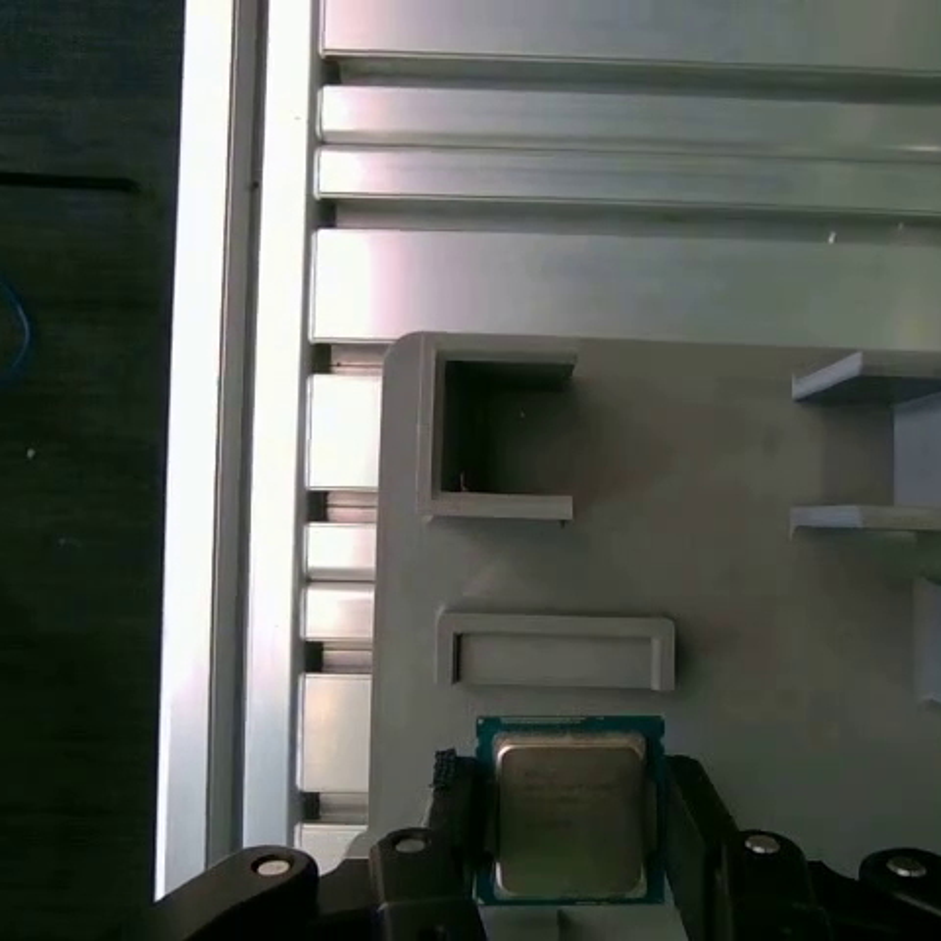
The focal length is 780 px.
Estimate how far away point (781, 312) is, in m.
0.21
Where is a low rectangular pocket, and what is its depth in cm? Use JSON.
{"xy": [553, 655], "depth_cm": 19.0}
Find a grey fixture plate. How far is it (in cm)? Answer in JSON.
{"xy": [781, 626], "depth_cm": 20.1}
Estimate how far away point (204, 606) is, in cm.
20.5
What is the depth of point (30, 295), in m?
1.05
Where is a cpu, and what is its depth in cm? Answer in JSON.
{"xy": [571, 806], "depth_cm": 14.7}
